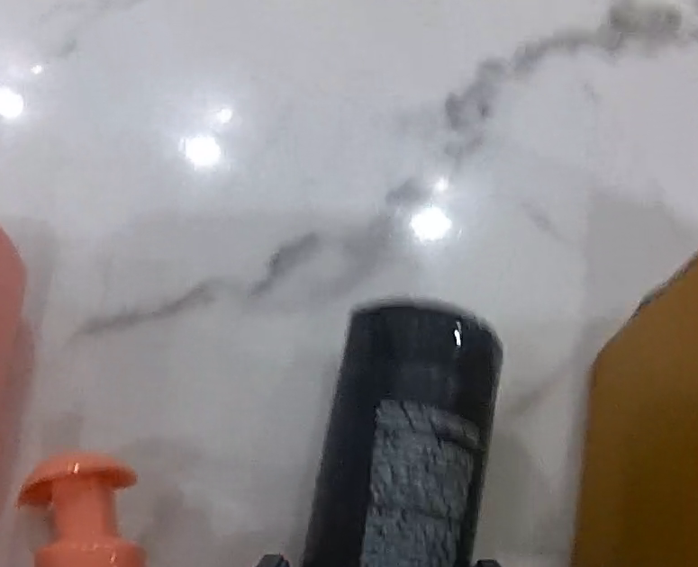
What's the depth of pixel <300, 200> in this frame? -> Approximately 21.9 centimetres.
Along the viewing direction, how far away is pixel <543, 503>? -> Approximately 18.2 centimetres.
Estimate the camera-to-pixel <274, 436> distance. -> Approximately 17.9 centimetres.
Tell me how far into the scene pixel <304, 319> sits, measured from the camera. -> Approximately 19.8 centimetres.
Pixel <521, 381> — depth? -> Approximately 20.0 centimetres.
